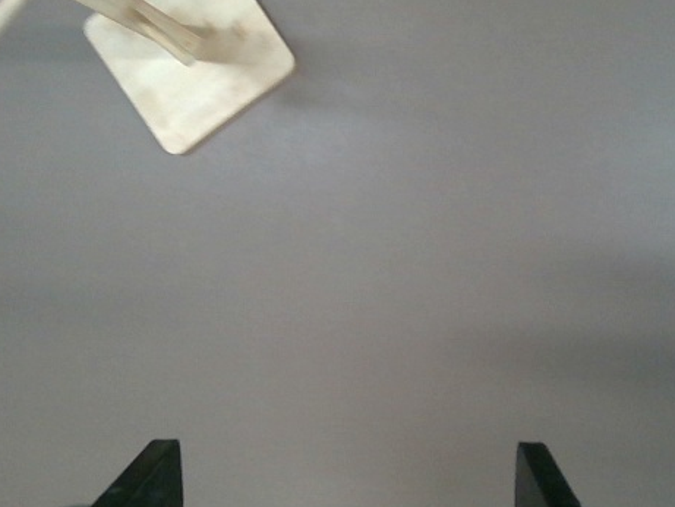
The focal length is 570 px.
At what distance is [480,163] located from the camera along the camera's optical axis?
547 millimetres

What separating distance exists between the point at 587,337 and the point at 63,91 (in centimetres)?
59.4

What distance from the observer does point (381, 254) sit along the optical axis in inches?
22.58

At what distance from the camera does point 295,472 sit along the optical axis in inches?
24.26

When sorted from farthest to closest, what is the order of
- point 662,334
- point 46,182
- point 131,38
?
point 46,182, point 131,38, point 662,334

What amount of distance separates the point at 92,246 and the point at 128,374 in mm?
143

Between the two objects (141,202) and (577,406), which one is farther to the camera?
(141,202)

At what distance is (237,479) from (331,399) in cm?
14.3

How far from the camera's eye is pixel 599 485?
22.06 inches

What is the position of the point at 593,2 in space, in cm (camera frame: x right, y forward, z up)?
(24.0, 51.2, 23.5)

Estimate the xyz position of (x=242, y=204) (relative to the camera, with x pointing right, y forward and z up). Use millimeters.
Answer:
(-96, 593, 50)

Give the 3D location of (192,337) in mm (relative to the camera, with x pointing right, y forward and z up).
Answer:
(-153, 619, -90)

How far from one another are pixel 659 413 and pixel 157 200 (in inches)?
21.99

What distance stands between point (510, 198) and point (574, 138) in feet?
0.273

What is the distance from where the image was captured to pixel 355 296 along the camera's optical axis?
22.95 inches

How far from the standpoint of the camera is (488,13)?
1.739ft

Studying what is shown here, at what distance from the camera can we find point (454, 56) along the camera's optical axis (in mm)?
540

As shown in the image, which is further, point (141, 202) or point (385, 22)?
point (141, 202)

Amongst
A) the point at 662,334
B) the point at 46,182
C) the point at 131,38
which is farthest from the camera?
the point at 46,182

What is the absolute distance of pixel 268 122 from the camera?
57.9cm

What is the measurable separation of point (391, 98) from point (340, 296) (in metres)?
0.204

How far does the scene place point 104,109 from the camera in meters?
0.607

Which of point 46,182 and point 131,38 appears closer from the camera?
point 131,38
